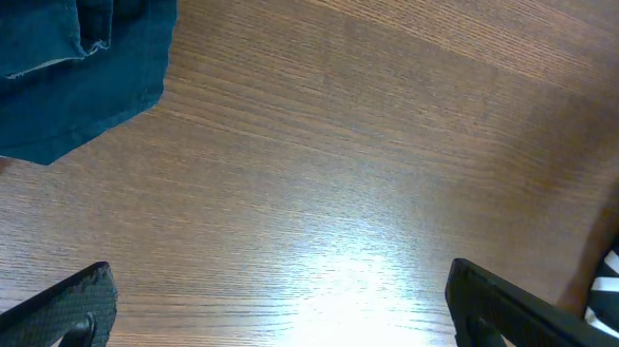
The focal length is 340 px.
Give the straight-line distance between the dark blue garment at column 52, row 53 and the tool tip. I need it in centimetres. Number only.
11.3
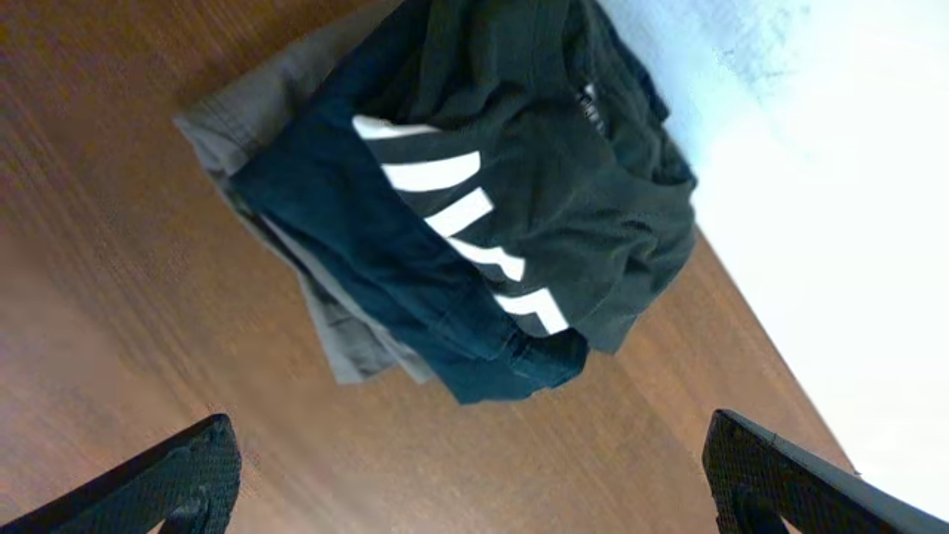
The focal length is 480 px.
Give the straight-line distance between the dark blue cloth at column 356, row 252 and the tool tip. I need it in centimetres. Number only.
20.9
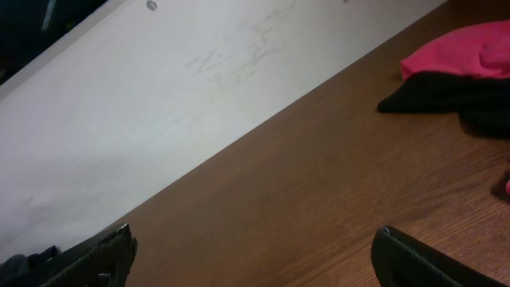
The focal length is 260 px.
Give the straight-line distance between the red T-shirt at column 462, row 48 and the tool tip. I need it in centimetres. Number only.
42.3
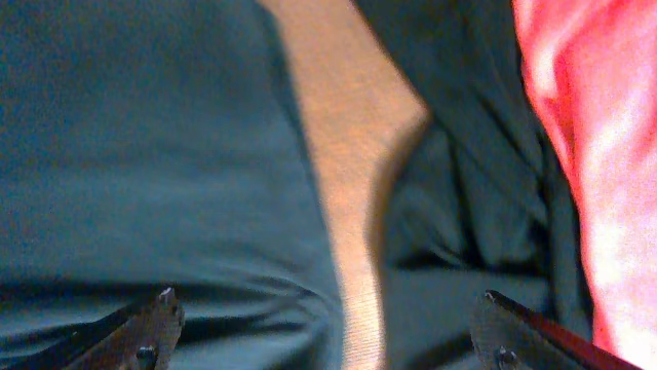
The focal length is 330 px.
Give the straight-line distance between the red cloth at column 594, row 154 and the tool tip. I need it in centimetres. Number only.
17.8
